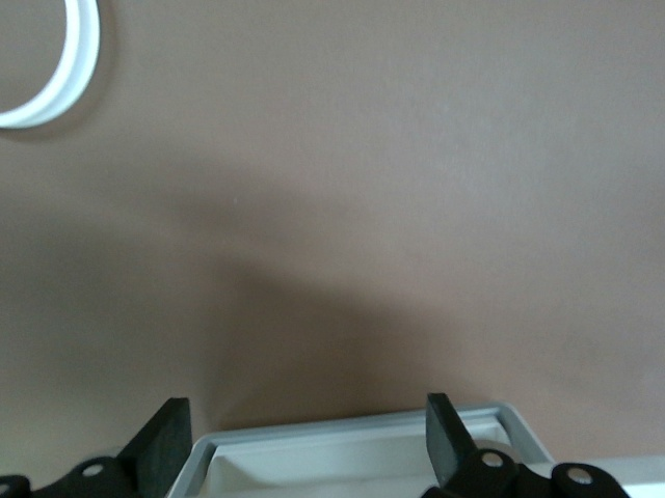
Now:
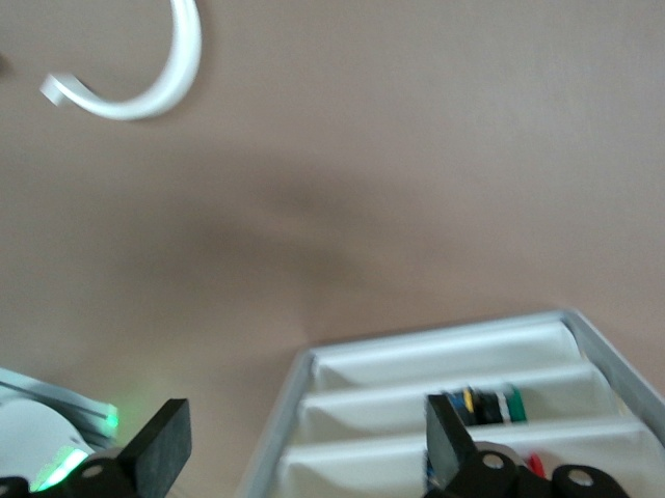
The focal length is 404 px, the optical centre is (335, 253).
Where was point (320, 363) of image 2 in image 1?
[218, 454]
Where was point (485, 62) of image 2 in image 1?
[439, 129]
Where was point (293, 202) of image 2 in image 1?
[203, 258]
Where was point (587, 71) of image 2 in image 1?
[541, 155]
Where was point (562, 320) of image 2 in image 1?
[496, 415]
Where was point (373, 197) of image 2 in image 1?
[300, 262]
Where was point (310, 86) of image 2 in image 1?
[236, 124]
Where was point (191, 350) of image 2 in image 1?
[50, 427]
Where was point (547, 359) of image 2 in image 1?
hidden
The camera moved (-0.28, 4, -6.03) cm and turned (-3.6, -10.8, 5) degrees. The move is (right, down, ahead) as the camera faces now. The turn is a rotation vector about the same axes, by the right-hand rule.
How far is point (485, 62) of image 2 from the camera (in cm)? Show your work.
Match in image 1: (439, 129)
Lens distortion: small
Without the rotation = (439, 129) rotated by (3.6, 10.8, -5) degrees = (515, 78)
Shift in x = 515 − 485 = 30 px
Pixels from centre = 515 − 335 = 180 px
Depth = (focal length × move right − pixels from centre × move ahead) ÷ shift = (404 × (-0.28) − 180 × (-6.03)) ÷ 30 = (-113.12 − (-1085.4)) ÷ 30 = 972.28 ÷ 30 = 32.4 cm
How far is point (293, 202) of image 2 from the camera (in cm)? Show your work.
Match in image 1: (203, 258)
Lens distortion: small
Without the rotation = (203, 258) rotated by (3.6, 10.8, -5) degrees = (283, 241)
Shift in y = 241 − 202 = 39 px
Pixels from centre = 241 − 253 = -12 px
Depth = (focal length × move down − pixels from centre × move ahead) ÷ shift = (404 × 4 − (-12) × (-6.03)) ÷ 39 = (1616 − 72.36) ÷ 39 = 1543.64 ÷ 39 = 39.6 cm
